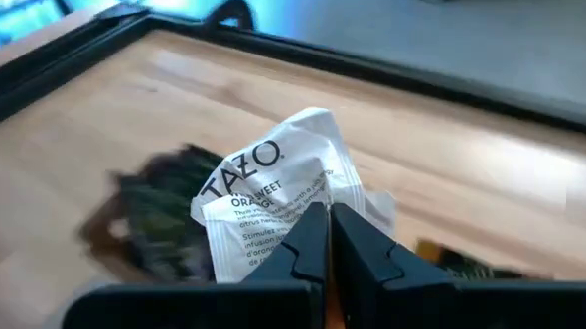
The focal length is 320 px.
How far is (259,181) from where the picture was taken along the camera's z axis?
124mm

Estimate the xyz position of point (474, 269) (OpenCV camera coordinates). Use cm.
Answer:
(8.2, 4.7, 14.2)

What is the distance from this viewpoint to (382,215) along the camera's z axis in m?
0.12

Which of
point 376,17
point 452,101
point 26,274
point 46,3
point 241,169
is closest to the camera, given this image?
point 241,169

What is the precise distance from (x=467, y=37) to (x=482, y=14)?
1.194 feet

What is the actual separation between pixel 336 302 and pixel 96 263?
0.21 meters

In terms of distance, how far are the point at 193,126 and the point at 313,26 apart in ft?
7.32

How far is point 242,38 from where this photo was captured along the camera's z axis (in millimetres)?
406

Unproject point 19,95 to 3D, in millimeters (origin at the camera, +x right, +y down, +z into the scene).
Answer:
(-309, -78, 369)

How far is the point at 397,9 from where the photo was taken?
2.40 metres

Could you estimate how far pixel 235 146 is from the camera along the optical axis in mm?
302

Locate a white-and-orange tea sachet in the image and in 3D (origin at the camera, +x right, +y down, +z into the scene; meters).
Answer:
[275, 205], at (-0.006, 0.015, 0.121)

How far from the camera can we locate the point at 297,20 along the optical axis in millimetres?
2397

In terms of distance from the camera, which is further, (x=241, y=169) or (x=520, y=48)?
(x=520, y=48)

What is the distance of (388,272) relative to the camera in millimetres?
62

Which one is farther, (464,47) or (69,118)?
(464,47)

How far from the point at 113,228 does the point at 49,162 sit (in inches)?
7.29

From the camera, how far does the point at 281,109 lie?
0.33 meters
